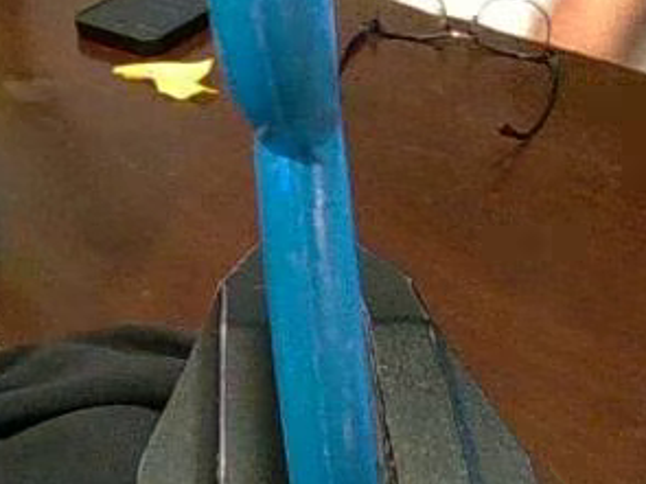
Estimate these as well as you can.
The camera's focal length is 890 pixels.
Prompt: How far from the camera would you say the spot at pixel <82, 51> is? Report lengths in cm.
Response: 56.9 centimetres

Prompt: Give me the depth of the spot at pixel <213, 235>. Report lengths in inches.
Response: 16.1 inches

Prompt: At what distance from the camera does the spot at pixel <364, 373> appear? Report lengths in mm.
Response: 65 millimetres

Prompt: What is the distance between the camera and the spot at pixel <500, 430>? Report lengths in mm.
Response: 80 millimetres

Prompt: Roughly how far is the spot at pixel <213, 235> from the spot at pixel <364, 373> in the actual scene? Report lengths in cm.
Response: 34.8 centimetres

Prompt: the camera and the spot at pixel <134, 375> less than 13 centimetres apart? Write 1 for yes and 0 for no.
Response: 0

